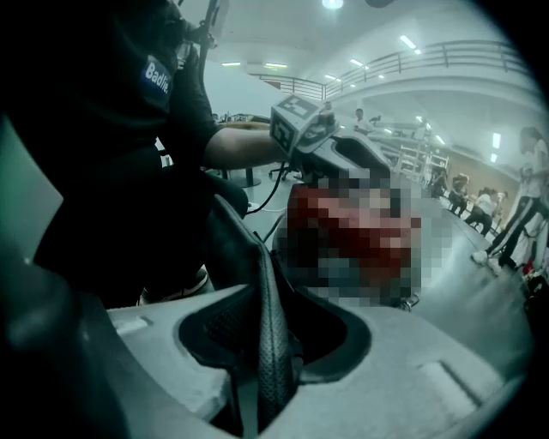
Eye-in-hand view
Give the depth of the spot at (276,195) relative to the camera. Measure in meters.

1.36

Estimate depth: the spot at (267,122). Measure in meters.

1.30

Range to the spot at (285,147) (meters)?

0.19

